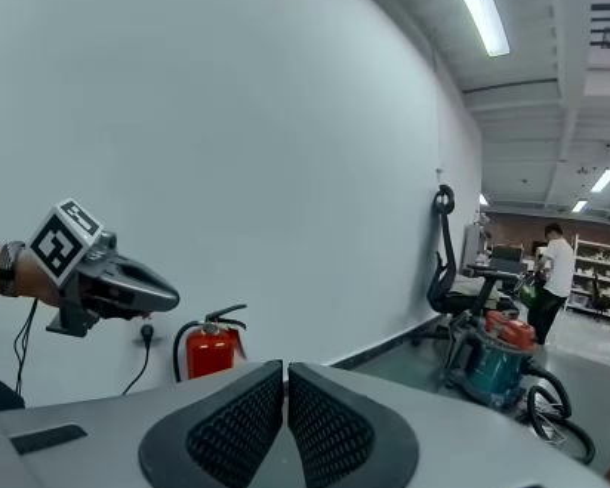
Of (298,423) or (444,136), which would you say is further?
(444,136)

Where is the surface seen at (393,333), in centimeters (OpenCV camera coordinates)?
(59.8, 59.4, 139.7)

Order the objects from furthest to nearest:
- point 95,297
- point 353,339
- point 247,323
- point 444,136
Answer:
point 444,136 → point 353,339 → point 247,323 → point 95,297

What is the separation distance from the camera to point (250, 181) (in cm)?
64.9

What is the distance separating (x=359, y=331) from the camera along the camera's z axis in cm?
112.1

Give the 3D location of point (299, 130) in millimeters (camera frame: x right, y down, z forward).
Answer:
(-14, -399, 743)

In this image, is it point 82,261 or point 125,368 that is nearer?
point 82,261

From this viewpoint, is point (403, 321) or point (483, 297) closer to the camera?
point (483, 297)

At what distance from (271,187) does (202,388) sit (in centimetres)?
67.2

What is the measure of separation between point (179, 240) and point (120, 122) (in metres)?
0.339

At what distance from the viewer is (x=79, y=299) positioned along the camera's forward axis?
0.182 meters

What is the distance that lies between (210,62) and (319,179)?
52.7cm

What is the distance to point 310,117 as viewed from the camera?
76.4 cm

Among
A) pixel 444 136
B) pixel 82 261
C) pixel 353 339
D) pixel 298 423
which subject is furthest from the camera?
pixel 444 136

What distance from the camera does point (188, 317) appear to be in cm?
56.5

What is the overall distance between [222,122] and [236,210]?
26.3 centimetres

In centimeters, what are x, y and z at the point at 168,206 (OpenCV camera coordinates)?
(-34.7, -9.9, 50.7)

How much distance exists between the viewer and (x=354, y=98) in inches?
35.76

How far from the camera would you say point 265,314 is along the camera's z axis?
0.736 m

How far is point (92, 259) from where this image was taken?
19.7 centimetres

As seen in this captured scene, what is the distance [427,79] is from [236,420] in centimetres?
216.4

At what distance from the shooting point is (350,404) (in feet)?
0.223

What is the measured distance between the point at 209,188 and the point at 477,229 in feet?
8.993
